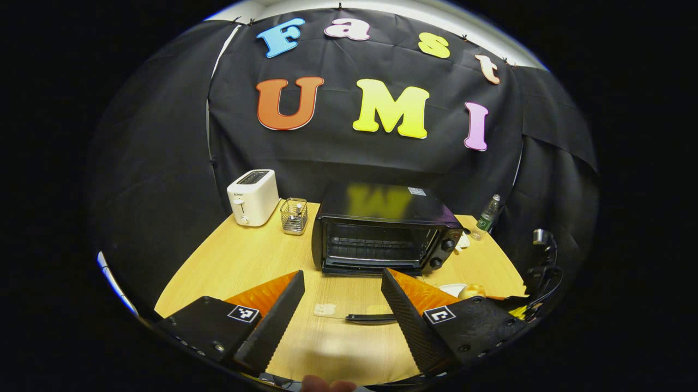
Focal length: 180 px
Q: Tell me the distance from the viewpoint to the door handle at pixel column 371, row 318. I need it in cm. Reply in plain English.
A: The distance from the camera to the door handle at pixel column 371, row 318 is 29 cm.
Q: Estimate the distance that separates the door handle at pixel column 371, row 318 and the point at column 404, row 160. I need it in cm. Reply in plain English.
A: The door handle at pixel column 371, row 318 and the point at column 404, row 160 sit about 74 cm from each other.
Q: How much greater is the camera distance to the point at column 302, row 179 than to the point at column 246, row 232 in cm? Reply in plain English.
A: Measured from the camera, the point at column 302, row 179 sits behind the point at column 246, row 232 by 28 cm.
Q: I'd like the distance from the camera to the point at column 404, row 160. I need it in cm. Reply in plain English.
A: From where the picture was taken, the point at column 404, row 160 is about 78 cm away.
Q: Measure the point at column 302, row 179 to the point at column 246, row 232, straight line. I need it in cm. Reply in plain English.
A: A string stretched from the point at column 302, row 179 to the point at column 246, row 232 would measure 40 cm.
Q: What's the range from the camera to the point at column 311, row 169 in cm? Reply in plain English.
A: The point at column 311, row 169 has a depth from the camera of 80 cm.
